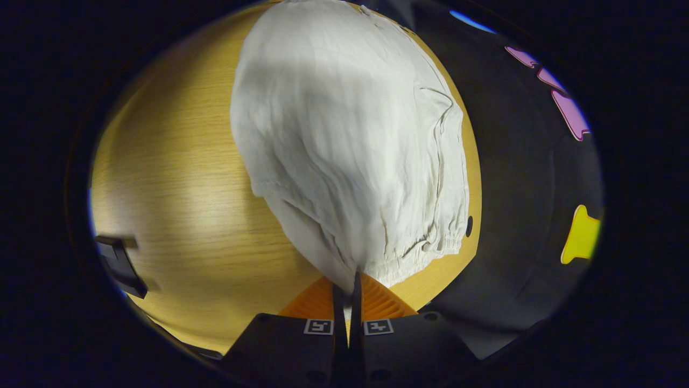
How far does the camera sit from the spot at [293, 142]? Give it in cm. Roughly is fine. Roughly 11 cm.
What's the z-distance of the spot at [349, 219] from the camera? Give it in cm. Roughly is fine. 14 cm, roughly.
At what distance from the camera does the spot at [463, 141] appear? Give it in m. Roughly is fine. I'd estimate 0.31 m.
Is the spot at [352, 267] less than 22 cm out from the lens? Yes.
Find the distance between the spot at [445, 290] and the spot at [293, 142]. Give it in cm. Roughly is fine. I'd say 60 cm.
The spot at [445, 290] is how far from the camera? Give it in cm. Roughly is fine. I'd say 41 cm.
